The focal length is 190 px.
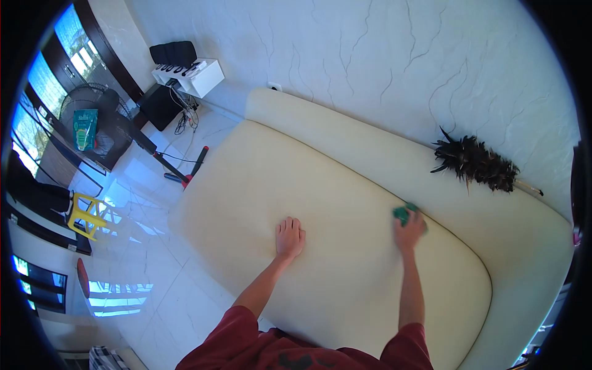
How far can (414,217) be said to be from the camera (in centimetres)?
55.3

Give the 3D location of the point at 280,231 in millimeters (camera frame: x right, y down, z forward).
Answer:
(-53, 137, 608)

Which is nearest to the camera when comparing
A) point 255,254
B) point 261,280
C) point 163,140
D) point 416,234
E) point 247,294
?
point 247,294

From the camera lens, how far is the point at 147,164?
139.1 centimetres

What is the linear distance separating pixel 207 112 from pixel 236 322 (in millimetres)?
1561

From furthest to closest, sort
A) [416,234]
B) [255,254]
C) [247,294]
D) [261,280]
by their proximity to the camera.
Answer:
1. [255,254]
2. [416,234]
3. [261,280]
4. [247,294]

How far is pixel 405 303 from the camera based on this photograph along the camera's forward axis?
0.368 metres

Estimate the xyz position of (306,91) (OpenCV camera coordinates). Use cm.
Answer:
(4.1, -41.3, 72.2)

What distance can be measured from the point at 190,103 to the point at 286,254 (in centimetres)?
162.3

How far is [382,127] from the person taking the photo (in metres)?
0.643

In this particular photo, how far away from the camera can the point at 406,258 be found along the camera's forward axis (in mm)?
486

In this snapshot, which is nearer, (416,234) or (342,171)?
(416,234)

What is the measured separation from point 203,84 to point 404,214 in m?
1.140

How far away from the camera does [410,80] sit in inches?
16.17

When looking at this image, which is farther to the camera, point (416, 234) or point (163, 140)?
point (163, 140)

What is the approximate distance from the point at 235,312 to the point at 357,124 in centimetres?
74.1

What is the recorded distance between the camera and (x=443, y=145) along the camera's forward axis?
1.439 feet

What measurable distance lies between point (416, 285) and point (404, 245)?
0.494 ft

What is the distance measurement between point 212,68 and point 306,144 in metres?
0.694

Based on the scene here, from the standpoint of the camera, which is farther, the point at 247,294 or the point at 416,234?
the point at 416,234

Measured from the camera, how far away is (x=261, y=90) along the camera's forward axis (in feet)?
2.681

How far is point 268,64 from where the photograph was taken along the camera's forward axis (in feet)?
2.266

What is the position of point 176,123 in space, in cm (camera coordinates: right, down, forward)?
(-108.9, -59.3, 138.7)
